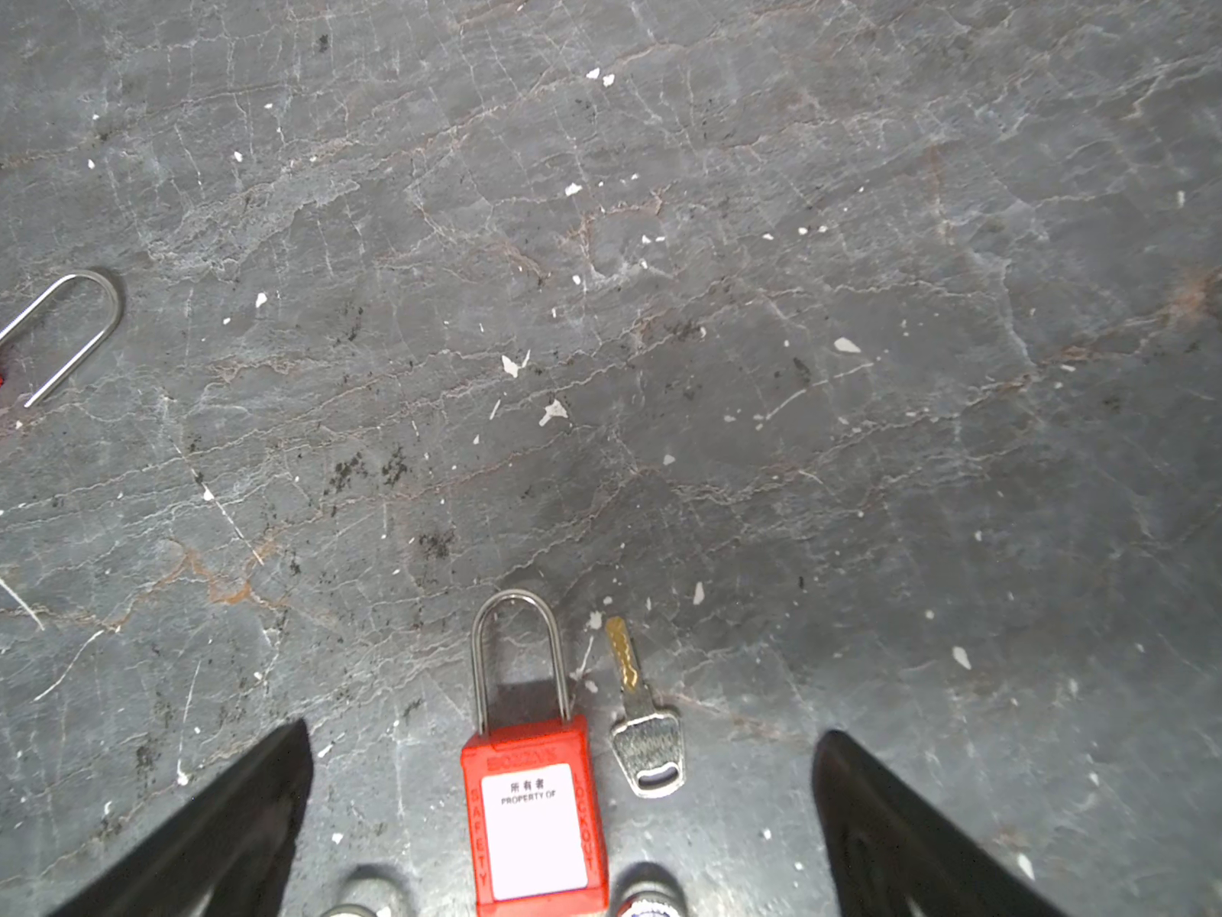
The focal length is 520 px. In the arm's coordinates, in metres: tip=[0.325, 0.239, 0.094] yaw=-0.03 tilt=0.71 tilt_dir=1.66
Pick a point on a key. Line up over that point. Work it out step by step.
Key: at (647, 737)
Going straight down, the gripper lands at: (584, 676)
Gap right in the picture ≈ 0.022 m
Gap up in the picture ≈ -0.017 m
Picture right, in the arm's axes = (cos(yaw), sin(yaw)) = (cos(-0.03), sin(-0.03)) = (1.000, -0.030)
Picture up, in the arm's axes = (-sin(yaw), cos(yaw)) = (0.030, 1.000)
Move = gap right × picture right + gap up × picture up = 0.022 × (1.000, -0.030) + (-0.017) × (0.030, 1.000) = (0.021, -0.018) m
New position = tip + move = (0.325, 0.239) + (0.021, -0.018) = (0.346, 0.221) m
Length of the move = √(0.021² + (-0.018)²) = 0.028 m
Lined up already (within 0.02 m)? 0.028 ≥ 0.02, so no
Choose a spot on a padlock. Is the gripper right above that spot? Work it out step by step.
Padlock: at (540, 861)
Going straight down, the gripper lands at: (584, 676)
Gap right in the picture ≈ -0.012 m
Gap up in the picture ≈ -0.045 m
Picture right, in the arm's axes = (cos(yaw), sin(yaw)) = (cos(-0.03), sin(-0.03)) = (1.000, -0.030)
Picture up, in the arm's axes = (-sin(yaw), cos(yaw)) = (0.030, 1.000)
Move = gap right × picture right + gap up × picture up = -0.012 × (1.000, -0.030) + (-0.045) × (0.030, 1.000) = (-0.013, -0.045) m
New position = tip + move = (0.325, 0.239) + (-0.013, -0.045) = (0.312, 0.194) m
Length of the move = √((-0.013)² + (-0.045)²) = 0.047 m
Lined up (within 0.02 m)? 0.047 ≥ 0.02, so no
